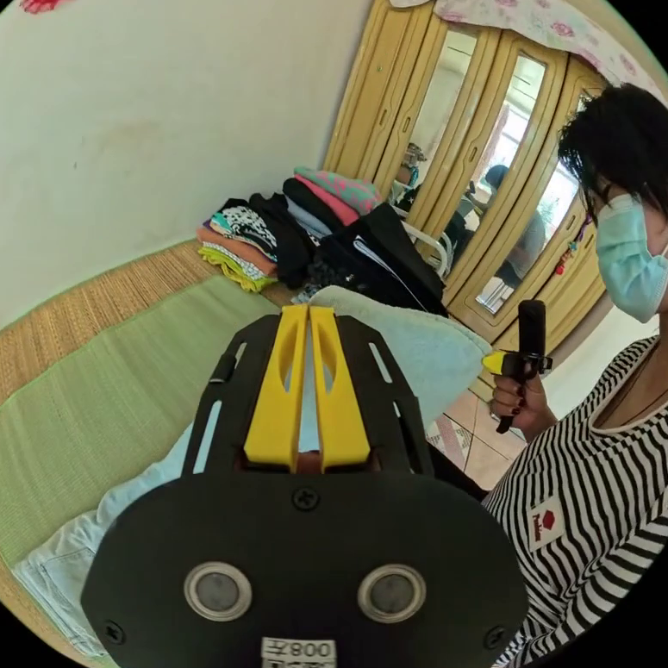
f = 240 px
Work out how far the spot at 127,211 is from the camera's viewpoint. Report lengths in mm. Format: JSON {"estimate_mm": 526}
Checking: how far is the spot at 461,423 from my camera right now, in mm? Format: JSON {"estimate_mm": 1161}
Looking at this photo, is the spot at 222,445 farther from the camera than the spot at 400,275? Format: JSON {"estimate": false}
For this image, is the spot at 126,259 less than 300 millimetres away from the camera? Format: JSON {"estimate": false}
Measure how far the spot at 127,211 and the spot at 400,275 are from each other. Report lengths in mm. Format: JSON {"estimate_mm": 835}
